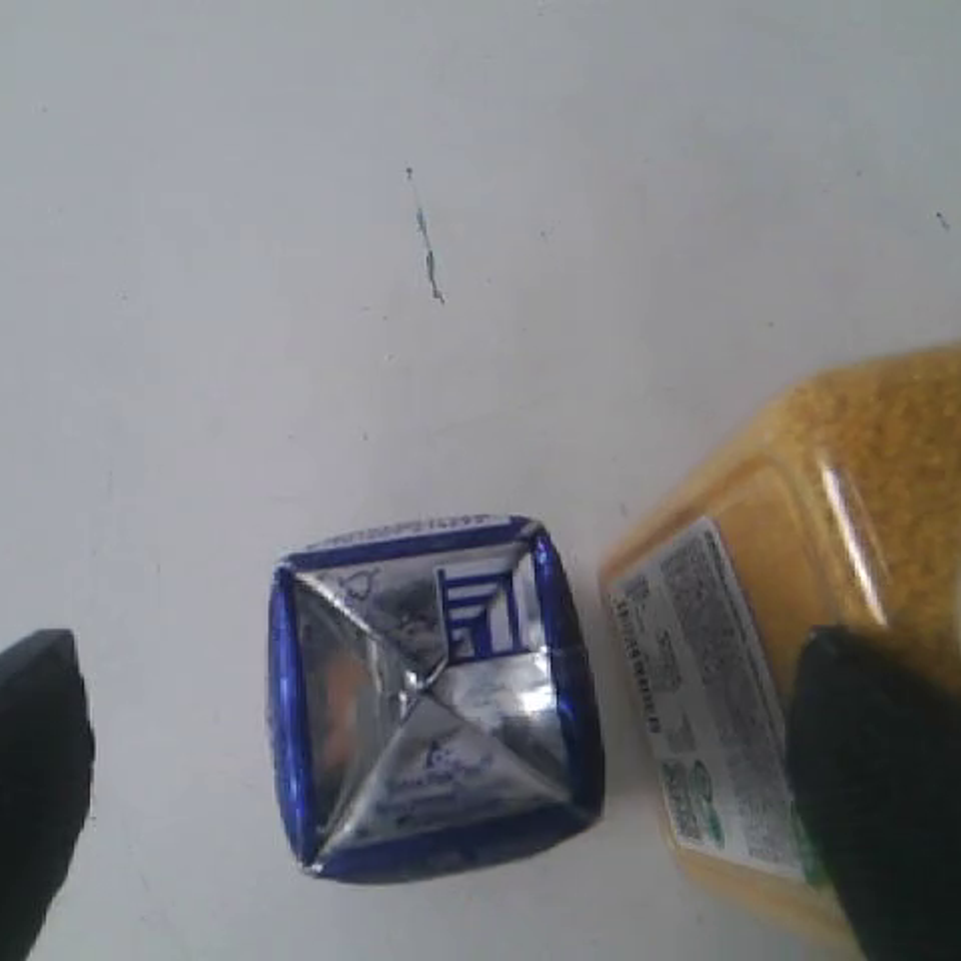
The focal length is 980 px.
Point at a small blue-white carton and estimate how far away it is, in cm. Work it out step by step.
Position in the image: (433, 691)
Opposite edges: (405, 525), (454, 872)
Size in the image = √((454 - 405)² + (872 - 525)²) = 350 px
True size ≈ 5.0 cm
Distance from the camera = focal length × true size / size in the image = 980 × 5.0 / 350 = 14.0 cm
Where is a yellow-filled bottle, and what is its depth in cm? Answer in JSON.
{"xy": [793, 603], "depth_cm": 12.7}
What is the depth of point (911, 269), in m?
0.287
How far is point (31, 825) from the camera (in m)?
0.102
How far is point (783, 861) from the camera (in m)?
0.144
